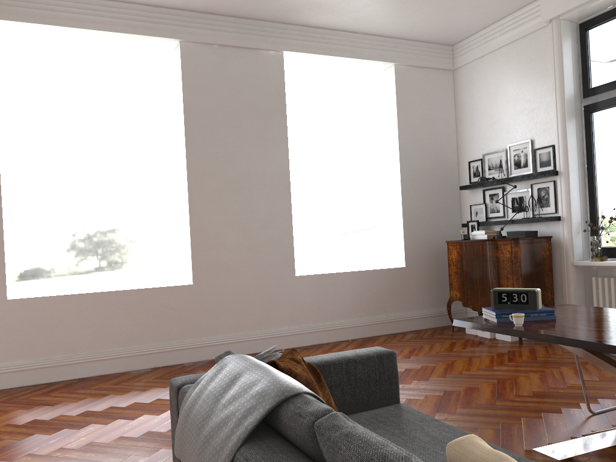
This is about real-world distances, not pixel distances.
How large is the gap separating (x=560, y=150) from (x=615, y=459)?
407cm

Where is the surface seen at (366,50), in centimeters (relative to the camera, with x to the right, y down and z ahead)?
(77, -254, 704)

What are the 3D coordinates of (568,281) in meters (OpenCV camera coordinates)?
(2.97, 0.45, 6.10)

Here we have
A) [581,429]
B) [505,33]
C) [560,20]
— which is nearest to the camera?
[581,429]

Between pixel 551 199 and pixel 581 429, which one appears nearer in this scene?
pixel 581 429

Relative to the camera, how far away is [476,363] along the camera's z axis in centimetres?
525

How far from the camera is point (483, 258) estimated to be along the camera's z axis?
20.9 feet

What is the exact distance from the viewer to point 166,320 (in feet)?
19.5

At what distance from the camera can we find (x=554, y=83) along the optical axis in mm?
6118

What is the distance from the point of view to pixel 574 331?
8.97 feet

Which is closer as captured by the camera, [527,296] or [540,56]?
[527,296]

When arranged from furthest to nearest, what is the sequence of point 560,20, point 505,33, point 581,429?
point 505,33 > point 560,20 > point 581,429

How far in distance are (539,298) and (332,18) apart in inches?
184

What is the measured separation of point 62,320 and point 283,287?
97.2 inches

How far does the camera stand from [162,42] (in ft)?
20.0

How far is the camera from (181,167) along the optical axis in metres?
6.29

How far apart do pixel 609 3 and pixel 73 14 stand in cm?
568

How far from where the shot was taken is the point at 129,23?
228 inches

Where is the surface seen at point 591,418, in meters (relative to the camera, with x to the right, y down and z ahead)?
(1.89, 1.18, 3.56)

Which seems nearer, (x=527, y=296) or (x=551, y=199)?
(x=527, y=296)

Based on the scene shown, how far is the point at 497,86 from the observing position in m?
6.96

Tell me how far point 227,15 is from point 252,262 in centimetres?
292

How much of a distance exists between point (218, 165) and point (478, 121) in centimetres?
363
